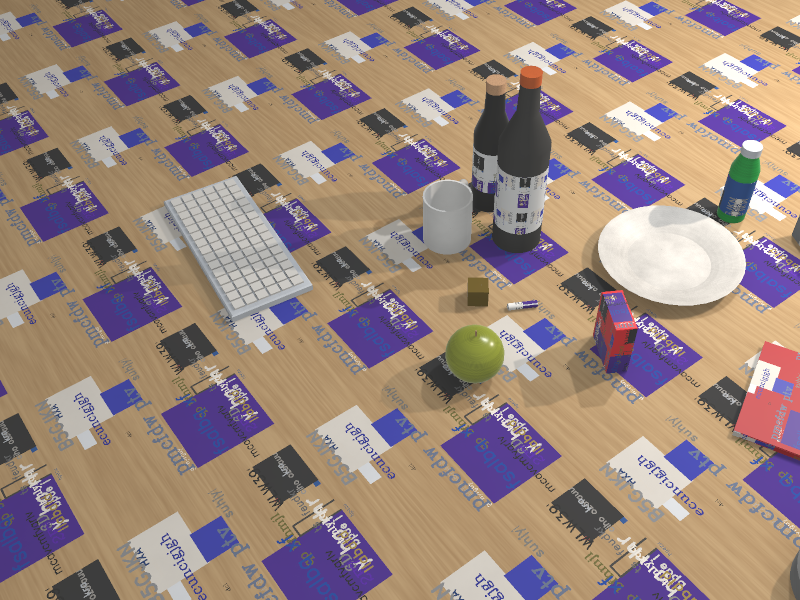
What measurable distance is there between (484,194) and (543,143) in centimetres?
19.7

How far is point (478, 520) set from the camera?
1085 mm

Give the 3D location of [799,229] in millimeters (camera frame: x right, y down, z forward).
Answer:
(618, -109, 1389)

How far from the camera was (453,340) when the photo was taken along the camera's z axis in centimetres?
119.9

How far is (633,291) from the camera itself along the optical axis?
131.1 cm

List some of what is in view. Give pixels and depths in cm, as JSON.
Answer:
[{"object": "box", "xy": [614, 331], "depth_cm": 117.5}, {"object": "mug", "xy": [447, 224], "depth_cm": 135.7}]

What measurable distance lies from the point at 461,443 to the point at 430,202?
41.9cm

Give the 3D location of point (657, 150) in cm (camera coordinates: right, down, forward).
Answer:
(45.0, -26.1, 156.9)

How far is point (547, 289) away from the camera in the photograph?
1.346 metres

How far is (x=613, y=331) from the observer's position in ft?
3.869

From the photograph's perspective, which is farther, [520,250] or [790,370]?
[520,250]

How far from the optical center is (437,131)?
1.622 metres

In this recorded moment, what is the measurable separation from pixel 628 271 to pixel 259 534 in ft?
2.194

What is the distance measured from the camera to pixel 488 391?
121.8cm

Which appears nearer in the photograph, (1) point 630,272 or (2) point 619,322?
(2) point 619,322

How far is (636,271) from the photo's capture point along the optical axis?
1362mm

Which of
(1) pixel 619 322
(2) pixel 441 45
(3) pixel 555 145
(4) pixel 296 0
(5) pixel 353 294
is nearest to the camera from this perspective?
(1) pixel 619 322

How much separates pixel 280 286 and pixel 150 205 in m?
0.319
